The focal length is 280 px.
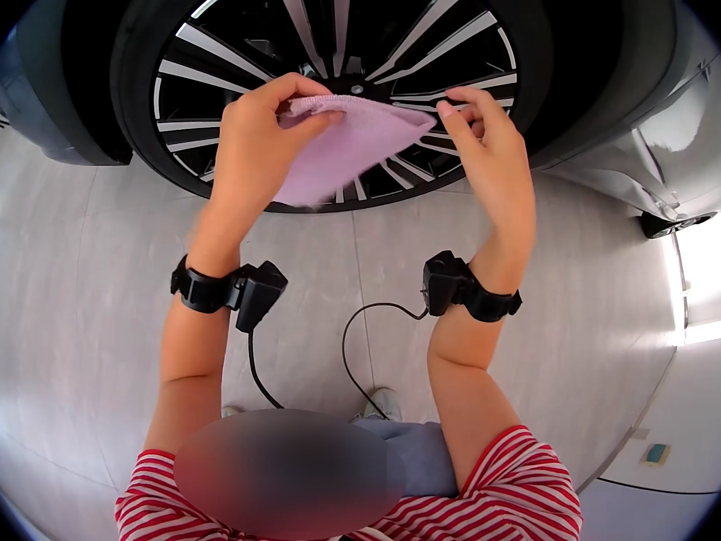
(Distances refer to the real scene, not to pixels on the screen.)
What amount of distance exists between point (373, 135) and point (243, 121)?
11.9cm

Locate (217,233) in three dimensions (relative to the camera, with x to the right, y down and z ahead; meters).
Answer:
(-0.102, -0.026, 0.177)

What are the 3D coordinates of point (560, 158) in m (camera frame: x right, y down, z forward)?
(0.422, -0.236, 0.438)

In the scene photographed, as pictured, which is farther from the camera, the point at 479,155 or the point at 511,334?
the point at 511,334

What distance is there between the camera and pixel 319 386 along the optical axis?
57.8 cm

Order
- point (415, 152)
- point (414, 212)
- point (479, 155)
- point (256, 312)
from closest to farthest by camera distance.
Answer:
point (479, 155) → point (256, 312) → point (415, 152) → point (414, 212)

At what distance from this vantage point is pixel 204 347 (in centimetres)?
23.5

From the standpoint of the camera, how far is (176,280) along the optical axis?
0.597 feet

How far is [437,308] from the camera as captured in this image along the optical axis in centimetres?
27.1

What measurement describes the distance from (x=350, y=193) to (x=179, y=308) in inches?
17.80

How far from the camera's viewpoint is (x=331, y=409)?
22.63 inches

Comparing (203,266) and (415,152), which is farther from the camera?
(415,152)

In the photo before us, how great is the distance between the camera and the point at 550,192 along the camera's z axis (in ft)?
3.279

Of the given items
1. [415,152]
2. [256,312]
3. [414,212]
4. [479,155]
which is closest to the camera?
[479,155]

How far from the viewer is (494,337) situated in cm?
27.6

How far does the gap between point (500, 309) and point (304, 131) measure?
227 mm

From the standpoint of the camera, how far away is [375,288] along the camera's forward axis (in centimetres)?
66.6

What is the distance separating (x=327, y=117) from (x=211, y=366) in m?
0.262

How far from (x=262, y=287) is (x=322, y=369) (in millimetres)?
428

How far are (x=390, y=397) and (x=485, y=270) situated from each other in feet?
1.506

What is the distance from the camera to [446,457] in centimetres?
21.1

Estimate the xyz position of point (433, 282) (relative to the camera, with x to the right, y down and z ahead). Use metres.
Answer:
(0.065, 0.011, 0.238)

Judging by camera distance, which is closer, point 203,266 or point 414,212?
point 203,266
